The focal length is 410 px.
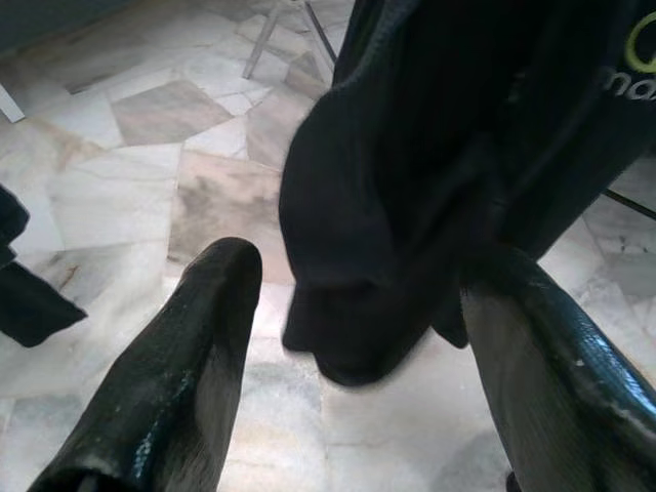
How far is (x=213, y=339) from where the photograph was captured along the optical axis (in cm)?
6.4

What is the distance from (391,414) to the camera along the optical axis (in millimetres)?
719

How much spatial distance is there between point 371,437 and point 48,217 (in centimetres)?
83.7

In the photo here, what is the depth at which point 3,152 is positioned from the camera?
1.026m

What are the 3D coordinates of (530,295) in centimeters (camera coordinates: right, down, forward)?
(3.5, 0.8, 7.2)

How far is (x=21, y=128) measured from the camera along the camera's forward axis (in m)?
1.073

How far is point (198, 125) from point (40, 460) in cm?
80.2

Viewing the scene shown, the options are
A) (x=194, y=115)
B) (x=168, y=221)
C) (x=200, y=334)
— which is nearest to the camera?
(x=200, y=334)

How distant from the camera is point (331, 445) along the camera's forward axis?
0.699m

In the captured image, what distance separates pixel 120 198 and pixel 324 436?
2.279 feet

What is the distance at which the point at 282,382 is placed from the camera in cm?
73.6

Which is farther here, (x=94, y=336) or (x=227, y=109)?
(x=227, y=109)

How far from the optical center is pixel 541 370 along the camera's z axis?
0.063m

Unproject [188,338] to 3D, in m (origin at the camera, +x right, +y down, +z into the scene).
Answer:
(-0.021, 0.013, 0.060)

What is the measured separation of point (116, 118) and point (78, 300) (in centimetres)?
54.1

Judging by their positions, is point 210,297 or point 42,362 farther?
point 42,362

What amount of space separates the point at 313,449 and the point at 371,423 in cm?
10.9

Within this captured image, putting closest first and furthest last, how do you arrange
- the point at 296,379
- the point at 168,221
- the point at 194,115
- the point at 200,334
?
the point at 200,334
the point at 296,379
the point at 168,221
the point at 194,115

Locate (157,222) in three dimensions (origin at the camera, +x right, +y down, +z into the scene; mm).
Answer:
(-384, -61, 915)

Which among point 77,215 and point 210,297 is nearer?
point 210,297

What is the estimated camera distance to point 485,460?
0.684 m

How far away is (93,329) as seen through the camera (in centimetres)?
78.9

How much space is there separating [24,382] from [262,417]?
0.442 meters
